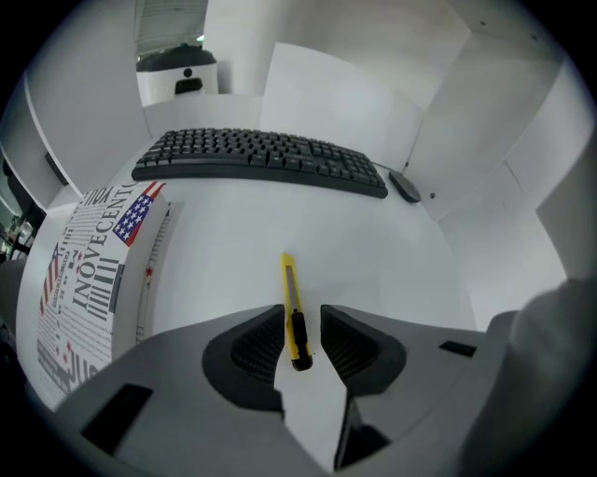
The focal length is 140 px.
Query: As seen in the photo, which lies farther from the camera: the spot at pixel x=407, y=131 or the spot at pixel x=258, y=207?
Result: spot at pixel x=407, y=131
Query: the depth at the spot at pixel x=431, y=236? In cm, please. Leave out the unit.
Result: 22.2
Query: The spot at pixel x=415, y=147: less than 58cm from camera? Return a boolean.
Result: True
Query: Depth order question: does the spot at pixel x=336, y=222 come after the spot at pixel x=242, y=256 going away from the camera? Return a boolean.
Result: True
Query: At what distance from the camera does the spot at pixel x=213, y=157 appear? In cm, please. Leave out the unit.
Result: 16.1
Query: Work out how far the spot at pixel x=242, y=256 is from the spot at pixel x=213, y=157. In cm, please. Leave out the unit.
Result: 14.8
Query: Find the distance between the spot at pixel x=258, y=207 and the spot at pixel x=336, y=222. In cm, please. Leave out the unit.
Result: 9.7
